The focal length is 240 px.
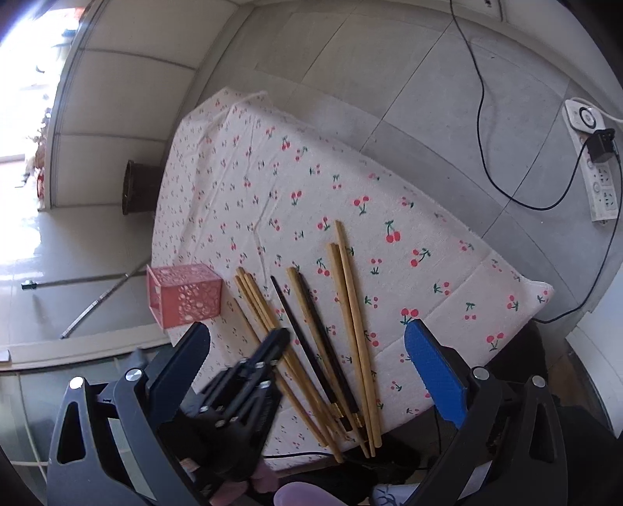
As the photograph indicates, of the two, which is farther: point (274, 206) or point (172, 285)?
point (172, 285)

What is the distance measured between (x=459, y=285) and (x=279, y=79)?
758mm

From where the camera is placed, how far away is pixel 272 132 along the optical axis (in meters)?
0.26

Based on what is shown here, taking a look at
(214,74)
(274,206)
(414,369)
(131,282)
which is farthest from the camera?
(214,74)

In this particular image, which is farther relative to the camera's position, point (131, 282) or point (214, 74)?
point (214, 74)

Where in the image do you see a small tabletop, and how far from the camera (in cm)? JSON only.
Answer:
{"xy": [249, 187], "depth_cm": 29.0}

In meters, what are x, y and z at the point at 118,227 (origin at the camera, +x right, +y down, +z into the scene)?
(-0.941, -0.148, 0.921)

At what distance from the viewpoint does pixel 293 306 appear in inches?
10.13

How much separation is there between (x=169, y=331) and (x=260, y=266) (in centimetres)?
48.2

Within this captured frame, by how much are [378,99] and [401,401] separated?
1.764ft

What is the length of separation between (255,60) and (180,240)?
0.76 metres

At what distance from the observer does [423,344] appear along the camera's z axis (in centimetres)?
9.0

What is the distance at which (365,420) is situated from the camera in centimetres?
19.8

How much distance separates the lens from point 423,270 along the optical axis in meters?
0.17

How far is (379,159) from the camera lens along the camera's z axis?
44.3 centimetres

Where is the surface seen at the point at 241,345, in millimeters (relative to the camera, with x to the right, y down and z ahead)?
(-97, 130, 330)

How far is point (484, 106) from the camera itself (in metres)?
0.28

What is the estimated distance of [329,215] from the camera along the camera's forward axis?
218mm

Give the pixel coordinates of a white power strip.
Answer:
(590, 166)
